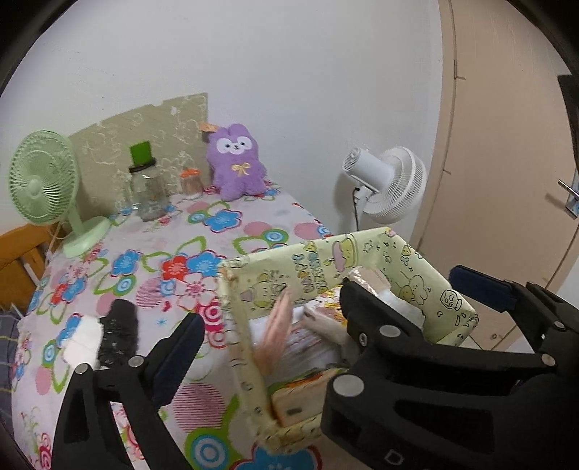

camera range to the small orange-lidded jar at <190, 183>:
50.8 centimeters.
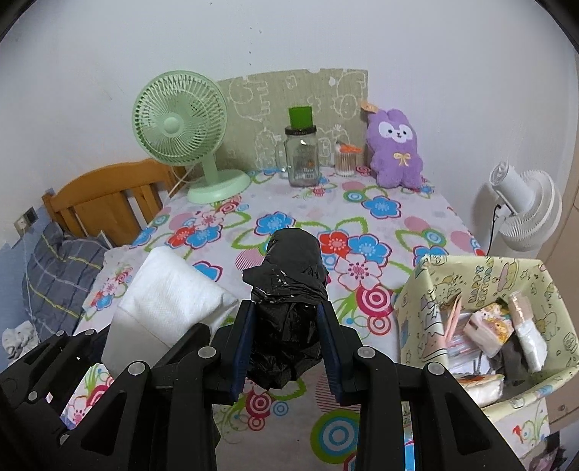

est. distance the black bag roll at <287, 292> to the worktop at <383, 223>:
33.7 centimeters.
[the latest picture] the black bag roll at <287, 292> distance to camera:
11.7 centimeters.
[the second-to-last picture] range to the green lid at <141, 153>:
37.1 centimeters.
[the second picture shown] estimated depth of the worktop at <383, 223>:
40.4 centimeters.
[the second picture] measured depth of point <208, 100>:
37.3 centimeters.
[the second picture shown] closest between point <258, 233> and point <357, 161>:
Point <258, 233>.
